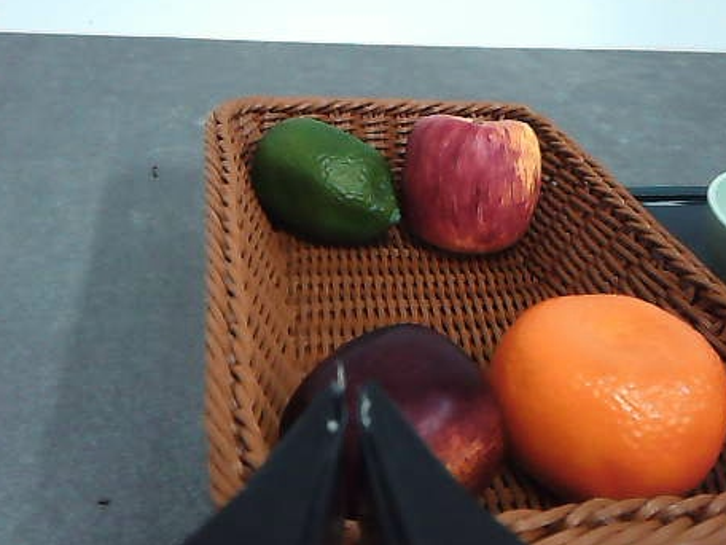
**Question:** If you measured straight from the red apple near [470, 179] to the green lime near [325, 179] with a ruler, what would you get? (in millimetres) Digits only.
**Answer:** 70

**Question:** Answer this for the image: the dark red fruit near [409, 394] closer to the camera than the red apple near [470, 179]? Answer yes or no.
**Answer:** Yes

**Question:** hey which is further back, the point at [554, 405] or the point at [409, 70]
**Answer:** point at [409, 70]

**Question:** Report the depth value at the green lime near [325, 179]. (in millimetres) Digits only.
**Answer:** 350

